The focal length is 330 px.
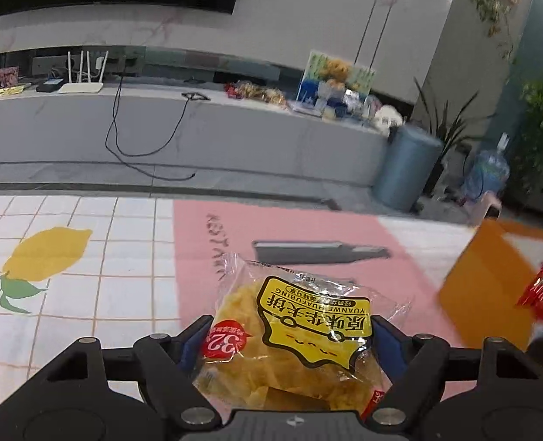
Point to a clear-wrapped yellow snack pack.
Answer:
(293,340)

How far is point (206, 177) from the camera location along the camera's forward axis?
134.4cm

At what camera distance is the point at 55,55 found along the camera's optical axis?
1123 millimetres

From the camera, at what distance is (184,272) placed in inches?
11.20

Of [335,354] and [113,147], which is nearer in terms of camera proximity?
[335,354]

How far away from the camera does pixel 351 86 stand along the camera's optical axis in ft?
5.049

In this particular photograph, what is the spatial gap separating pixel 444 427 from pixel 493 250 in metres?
0.275

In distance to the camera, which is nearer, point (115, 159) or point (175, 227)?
point (175, 227)

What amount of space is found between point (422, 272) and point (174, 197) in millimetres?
987

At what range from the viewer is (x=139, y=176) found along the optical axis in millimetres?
1238

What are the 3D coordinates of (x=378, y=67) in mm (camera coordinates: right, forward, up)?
(568, 1570, 851)

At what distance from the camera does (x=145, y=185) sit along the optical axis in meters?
1.195

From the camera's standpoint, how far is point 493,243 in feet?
0.846

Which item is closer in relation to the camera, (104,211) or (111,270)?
(111,270)

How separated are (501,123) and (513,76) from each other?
39.3 centimetres

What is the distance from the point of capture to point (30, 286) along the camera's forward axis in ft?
0.725

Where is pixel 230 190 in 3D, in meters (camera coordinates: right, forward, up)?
(-0.168, 1.314, 0.125)

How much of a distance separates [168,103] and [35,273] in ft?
3.624
